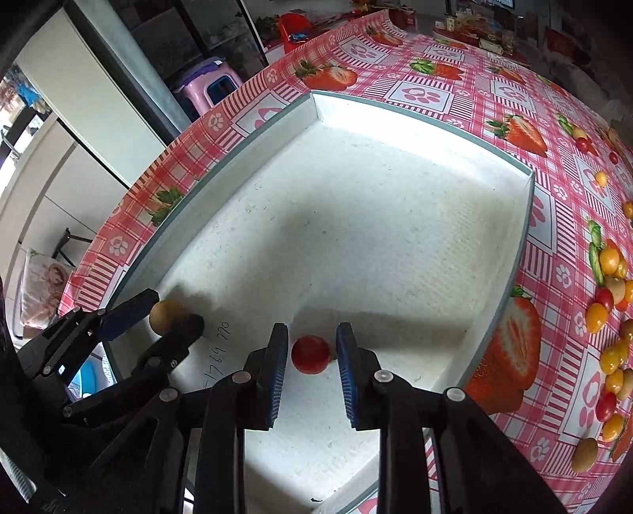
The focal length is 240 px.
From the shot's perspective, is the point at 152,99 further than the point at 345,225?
Yes

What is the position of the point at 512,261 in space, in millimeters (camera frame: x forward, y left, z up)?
(95, -105, 5)

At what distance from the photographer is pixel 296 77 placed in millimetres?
235

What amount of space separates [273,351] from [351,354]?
3.1 cm

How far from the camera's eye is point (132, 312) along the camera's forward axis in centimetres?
13.8

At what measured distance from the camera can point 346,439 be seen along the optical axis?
0.350 feet

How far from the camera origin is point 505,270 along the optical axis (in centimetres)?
10.2

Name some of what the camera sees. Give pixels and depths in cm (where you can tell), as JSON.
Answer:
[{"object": "strawberry tablecloth", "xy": [554, 130]}, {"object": "tray floor", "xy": [396, 237], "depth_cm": 14.4}, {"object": "red cherry tomato", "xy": [311, 354], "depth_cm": 11.5}]

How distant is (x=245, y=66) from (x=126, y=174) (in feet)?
3.972

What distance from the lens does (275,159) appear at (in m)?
0.201

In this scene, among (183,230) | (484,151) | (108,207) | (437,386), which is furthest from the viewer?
(108,207)

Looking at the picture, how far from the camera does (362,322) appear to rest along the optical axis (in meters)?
0.129

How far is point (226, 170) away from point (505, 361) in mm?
239

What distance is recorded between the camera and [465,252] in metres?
0.130

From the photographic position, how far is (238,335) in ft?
0.468

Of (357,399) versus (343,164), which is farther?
(343,164)

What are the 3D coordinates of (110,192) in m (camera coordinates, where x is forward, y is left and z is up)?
(0.854, 0.983, 0.383)

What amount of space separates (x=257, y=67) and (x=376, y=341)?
80.93 inches
